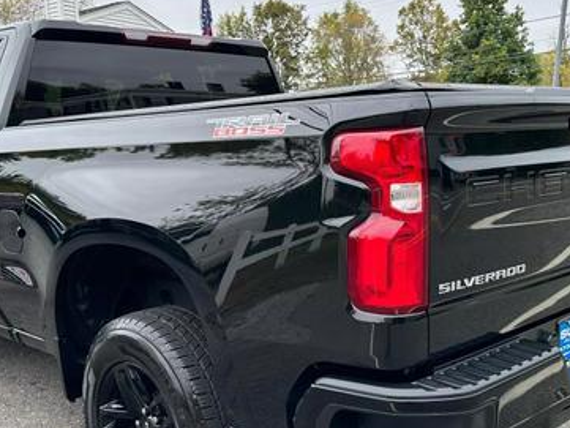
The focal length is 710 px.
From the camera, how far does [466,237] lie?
1969 mm

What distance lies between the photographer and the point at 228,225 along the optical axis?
216cm

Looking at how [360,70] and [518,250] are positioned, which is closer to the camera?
[518,250]

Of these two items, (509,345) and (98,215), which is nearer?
(509,345)

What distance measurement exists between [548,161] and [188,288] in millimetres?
1211

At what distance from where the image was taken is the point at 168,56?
3.93 m

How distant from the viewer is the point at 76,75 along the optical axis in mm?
3597

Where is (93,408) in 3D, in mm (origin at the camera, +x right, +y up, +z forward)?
(-723, -736, 2704)

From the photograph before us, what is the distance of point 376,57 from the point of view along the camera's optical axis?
43350 millimetres

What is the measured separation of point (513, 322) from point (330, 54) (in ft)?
140

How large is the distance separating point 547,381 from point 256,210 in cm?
97

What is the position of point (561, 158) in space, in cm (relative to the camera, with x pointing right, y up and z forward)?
(88, 18, 225)

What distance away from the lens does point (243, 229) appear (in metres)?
2.11

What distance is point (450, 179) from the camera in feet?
6.30

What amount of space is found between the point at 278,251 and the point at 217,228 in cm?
26

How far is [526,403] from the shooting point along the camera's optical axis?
1.98 metres

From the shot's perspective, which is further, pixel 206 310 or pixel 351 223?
pixel 206 310

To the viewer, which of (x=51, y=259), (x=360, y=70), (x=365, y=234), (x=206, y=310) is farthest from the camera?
(x=360, y=70)

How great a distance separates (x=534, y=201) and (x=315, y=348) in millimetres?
818

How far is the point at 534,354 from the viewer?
2059 millimetres

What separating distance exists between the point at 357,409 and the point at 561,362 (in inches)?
26.0

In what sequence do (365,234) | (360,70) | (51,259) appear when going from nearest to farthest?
(365,234) → (51,259) → (360,70)

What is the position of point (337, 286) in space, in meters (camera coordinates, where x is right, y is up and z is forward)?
(0.14, -0.20, 1.91)
